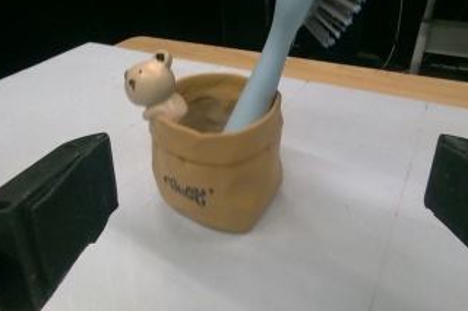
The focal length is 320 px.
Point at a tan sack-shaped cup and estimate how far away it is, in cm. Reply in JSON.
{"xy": [217, 168], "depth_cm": 16.5}
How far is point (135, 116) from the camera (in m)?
0.33
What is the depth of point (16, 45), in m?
1.01
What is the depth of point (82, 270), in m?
0.18
